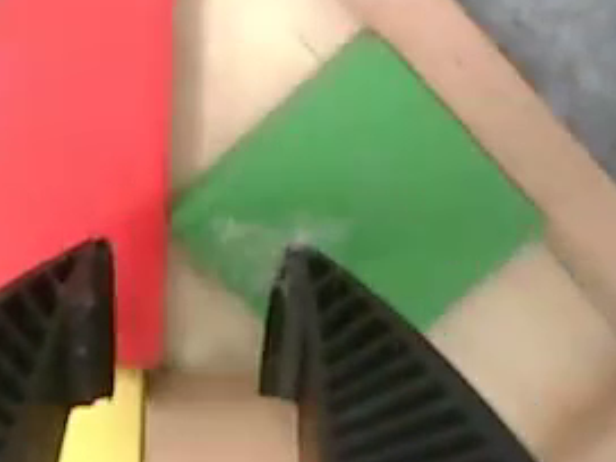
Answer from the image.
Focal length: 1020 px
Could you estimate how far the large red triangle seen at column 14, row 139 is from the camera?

Looks like 12.5 cm.

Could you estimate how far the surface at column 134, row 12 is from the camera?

Looks like 12.4 cm.

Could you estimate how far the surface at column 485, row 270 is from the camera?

Looks like 14.3 cm.

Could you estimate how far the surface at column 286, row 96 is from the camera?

Looks like 13.8 cm.

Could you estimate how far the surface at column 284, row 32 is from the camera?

Looks like 13.5 cm.

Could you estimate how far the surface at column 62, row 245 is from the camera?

Looks like 13.0 cm.

